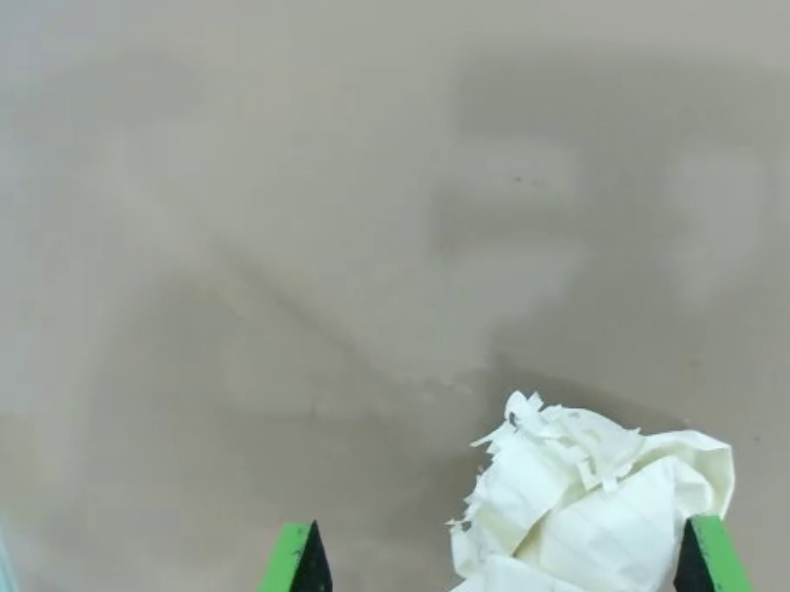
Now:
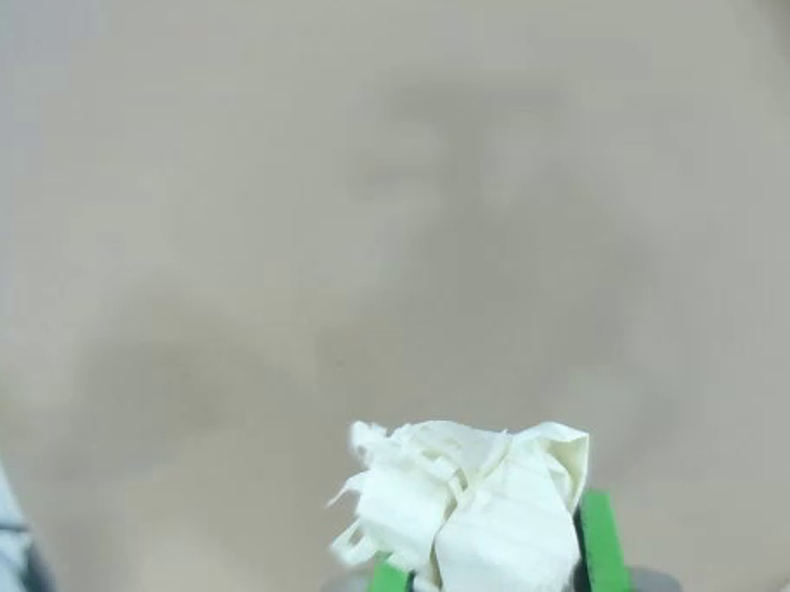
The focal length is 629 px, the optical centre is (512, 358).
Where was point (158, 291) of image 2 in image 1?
[300, 453]
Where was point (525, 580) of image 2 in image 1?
moved
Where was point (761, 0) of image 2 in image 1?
out of view
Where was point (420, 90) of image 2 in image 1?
out of view
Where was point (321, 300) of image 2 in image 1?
hidden
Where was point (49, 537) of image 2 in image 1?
out of view
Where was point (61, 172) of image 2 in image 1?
[175, 169]
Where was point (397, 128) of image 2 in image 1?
out of view
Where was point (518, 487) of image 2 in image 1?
moved
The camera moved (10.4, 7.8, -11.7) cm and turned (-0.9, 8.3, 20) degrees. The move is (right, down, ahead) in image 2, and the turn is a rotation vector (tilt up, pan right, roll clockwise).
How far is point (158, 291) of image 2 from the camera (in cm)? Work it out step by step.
In image 1: (300, 453)
Lens distortion: too large to triangulate
Depth by eye ≈ 27.1 cm
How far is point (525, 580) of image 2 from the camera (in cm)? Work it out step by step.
In image 1: it moved, so can't triangulate
Depth by eye ≈ 11.1 cm
